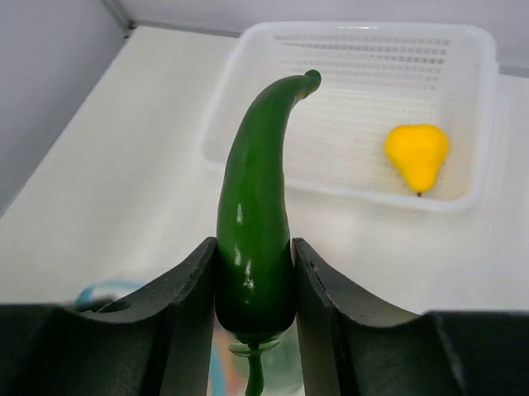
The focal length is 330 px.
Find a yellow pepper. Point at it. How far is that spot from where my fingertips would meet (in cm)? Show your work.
Where the fingertips would meet: pixel (256, 244), depth ≈ 14.9 cm
Yellow pepper: pixel (415, 154), depth ≈ 40.0 cm
Forward = object depth - fingertip depth = 40.0 - 14.9 = 25.1 cm
Right of the fingertips ≈ 19.1 cm
Down from the fingertips ≈ -7.7 cm
Distance = √(forward² + right² + down²) = √(25.1² + 19.1² + (-7.7)²) = 32.5 cm
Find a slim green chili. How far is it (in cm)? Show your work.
Location: (257, 206)
Edge pixels: (217, 225), (289, 233)
Apparent size = √((289 - 217)² + (233 - 225)²) = 72 px
True size ≈ 3.1 cm
Depth = focal length · true size / apparent size = 330 · 3.1 / 72 = 14.2 cm
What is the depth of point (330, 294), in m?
0.085
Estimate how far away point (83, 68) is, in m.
0.742
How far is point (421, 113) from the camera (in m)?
0.488
